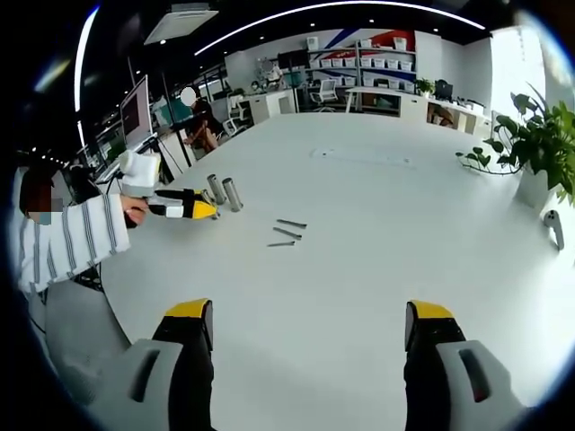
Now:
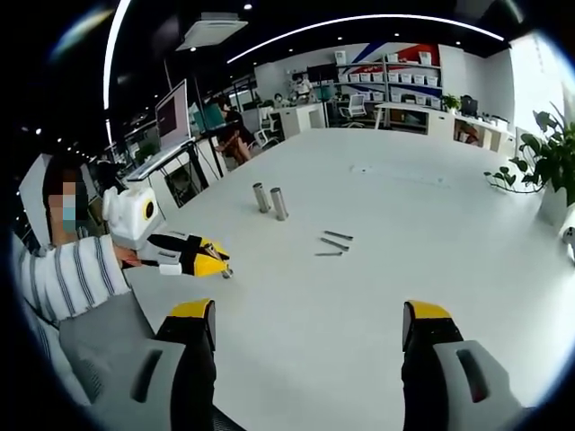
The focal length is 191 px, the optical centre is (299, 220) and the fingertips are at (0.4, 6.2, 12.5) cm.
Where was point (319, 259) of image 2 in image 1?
[270, 250]
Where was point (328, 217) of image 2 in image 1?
[285, 205]
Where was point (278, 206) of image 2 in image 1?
[232, 196]
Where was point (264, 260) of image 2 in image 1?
[216, 254]
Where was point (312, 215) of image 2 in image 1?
[268, 203]
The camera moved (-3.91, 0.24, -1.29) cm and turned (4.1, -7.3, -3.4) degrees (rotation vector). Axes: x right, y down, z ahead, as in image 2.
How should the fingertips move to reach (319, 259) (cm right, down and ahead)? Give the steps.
Match in image 1: (270, 250)
Lens distortion: small
With the camera's turn undone = (270, 250) rotated by (-4.1, 7.3, 3.4) degrees = (292, 263)
Disparity in x = 292 - 319 = -27 px
Pixels from centre = 292 - 299 = -7 px
Depth = (focal length * move right - pixels from centre * move ahead) / disparity = (191 * (-3.91) - (-7) * (-1.29)) / (-27) = (-746.81 - 9.03) / (-27) = -755.84 / (-27) = 28.0 cm
Right of the camera: about 2.9 cm
Down from the camera: about 5.9 cm
Offset = (right, down, depth) - fingertips = (2.9, 5.9, 28.0) - (0.4, 6.2, 12.5) = (2.5, -0.3, 15.5) cm
Between the fingers? no
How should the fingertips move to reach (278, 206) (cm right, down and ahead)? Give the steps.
Match in image 1: (232, 196)
Lens distortion: too large to triangulate
Depth by eye: about 36.0 cm
Right of the camera = (x - centre x) * depth / focal length = (278 - 299) * 36.0 / 191 = -4.0 cm
Down from the camera = (y - centre y) * depth / focal length = (206 - 220) * 36.0 / 191 = -2.6 cm
Offset = (right, down, depth) - fingertips = (-4.0, -2.6, 36.0) - (0.4, 6.2, 12.5) = (-4.4, -8.8, 23.5) cm
Between the fingers? no
